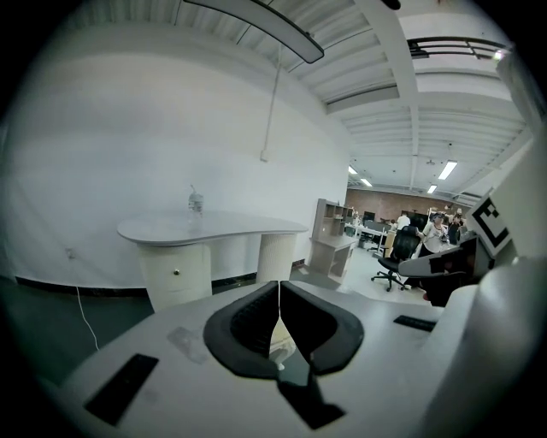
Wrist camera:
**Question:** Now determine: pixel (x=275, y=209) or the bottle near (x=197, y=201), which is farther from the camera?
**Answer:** pixel (x=275, y=209)

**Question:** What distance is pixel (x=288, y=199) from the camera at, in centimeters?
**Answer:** about 142.7 cm

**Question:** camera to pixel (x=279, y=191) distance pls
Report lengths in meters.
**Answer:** about 1.329 m

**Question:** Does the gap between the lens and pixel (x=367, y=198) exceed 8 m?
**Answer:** no

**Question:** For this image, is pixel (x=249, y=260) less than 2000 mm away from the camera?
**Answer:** yes

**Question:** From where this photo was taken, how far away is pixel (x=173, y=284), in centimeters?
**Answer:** about 42.8 cm

